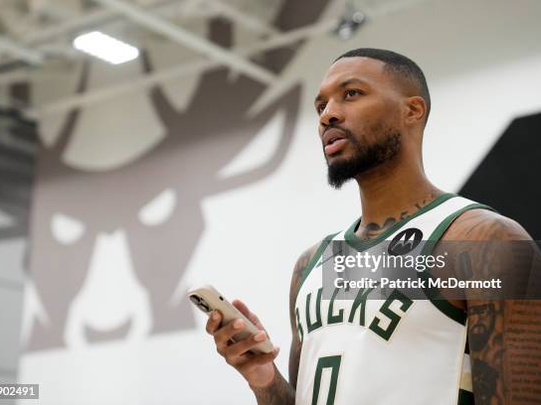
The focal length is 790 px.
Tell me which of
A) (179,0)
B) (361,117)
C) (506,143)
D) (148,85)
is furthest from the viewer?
(148,85)

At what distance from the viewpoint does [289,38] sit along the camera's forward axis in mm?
5876

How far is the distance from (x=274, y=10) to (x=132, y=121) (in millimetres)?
1595

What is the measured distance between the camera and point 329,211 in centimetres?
544

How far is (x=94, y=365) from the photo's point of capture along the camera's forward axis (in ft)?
20.9

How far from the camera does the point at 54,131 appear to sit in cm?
724

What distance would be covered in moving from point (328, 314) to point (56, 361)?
5269 mm

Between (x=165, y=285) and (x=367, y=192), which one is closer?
(x=367, y=192)

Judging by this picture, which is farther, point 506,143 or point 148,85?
point 148,85

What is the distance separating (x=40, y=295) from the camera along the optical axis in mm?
6836

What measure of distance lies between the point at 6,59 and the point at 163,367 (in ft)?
9.70

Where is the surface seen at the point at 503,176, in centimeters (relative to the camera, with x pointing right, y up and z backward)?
(140, 16, -474)

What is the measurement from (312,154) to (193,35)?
1.23 meters

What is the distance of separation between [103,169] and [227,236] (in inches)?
58.7

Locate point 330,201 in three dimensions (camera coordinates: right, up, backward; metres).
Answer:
(0.42, 0.01, -5.45)

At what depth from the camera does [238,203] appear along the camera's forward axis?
19.6 feet

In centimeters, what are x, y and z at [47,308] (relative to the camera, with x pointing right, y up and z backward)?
(-192, -91, -676)

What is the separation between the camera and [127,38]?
6367 millimetres

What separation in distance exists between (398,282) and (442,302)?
0.12 metres

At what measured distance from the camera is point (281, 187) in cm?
576

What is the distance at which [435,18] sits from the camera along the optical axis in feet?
17.2

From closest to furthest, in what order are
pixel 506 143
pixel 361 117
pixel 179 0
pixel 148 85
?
pixel 361 117, pixel 506 143, pixel 179 0, pixel 148 85
